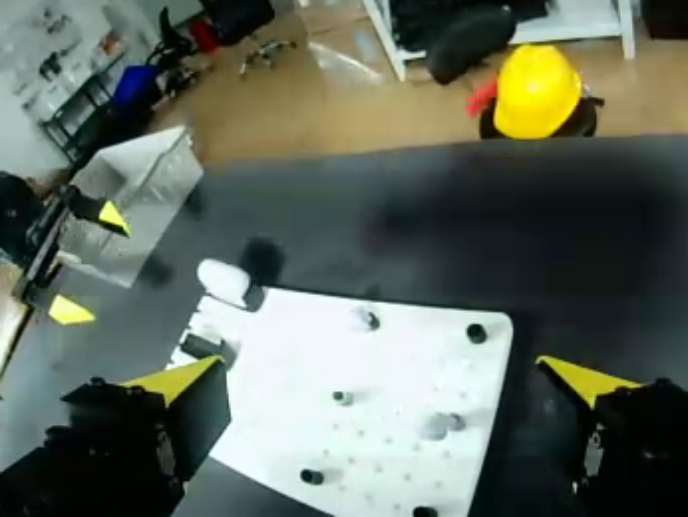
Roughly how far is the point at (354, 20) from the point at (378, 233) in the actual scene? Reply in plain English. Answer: The estimated distance from the point at (378, 233) to the point at (354, 20) is 183.4 cm.
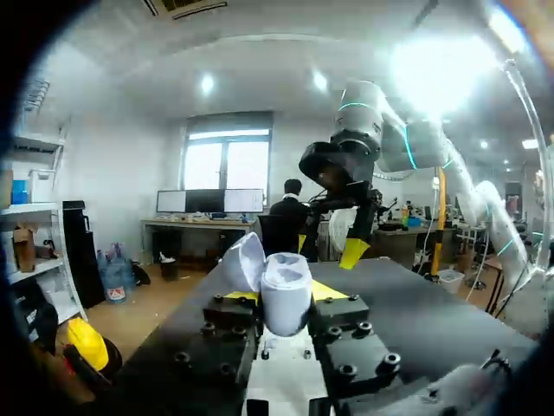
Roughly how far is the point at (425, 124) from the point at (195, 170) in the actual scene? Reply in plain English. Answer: The estimated distance from the point at (195, 170) to the point at (425, 124) is 333.9 cm.
